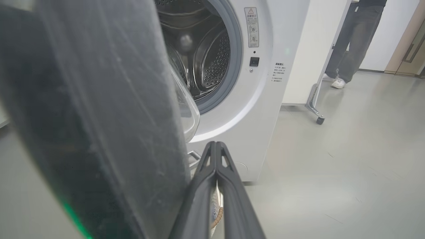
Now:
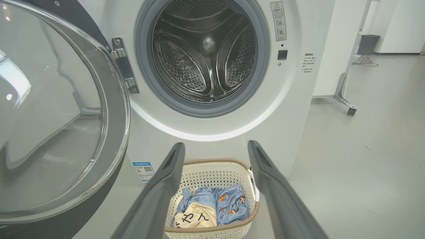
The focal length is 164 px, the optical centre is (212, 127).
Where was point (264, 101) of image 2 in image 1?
[235, 105]
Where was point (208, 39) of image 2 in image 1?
[186, 36]
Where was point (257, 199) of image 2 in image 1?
[221, 205]
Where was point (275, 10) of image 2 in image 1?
[249, 16]
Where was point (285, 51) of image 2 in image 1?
[257, 58]
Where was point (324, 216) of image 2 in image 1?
[286, 220]
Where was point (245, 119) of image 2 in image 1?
[216, 122]
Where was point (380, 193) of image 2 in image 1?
[338, 199]
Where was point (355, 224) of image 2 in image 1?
[313, 228]
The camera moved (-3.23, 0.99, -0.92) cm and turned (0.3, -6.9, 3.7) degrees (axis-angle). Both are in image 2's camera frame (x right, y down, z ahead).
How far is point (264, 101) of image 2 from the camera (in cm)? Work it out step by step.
Match in image 1: (235, 105)
Lens distortion: small
With the camera's turn undone = (235, 105) rotated by (-0.3, 6.9, -3.7) degrees = (254, 103)
Parallax in x = 254 − 264 = -10 px
Pixels from centre = 254 − 212 = 42 px
Depth = (focal length × move right − pixels from centre × move ahead) ÷ parallax = (164 × (-3.23) − 42 × (-0.92)) ÷ (-10) = (-529.72 − (-38.64)) ÷ (-10) = -491.08 ÷ (-10) = 49.1 cm
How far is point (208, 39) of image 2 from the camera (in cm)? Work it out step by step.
Match in image 1: (186, 36)
Lens distortion: small
With the camera's turn undone = (186, 36) rotated by (-0.3, 6.9, -3.7) degrees = (200, 40)
Parallax in x = 200 − 208 = -8 px, too small to triangulate
Depth ≈ 67.5 cm
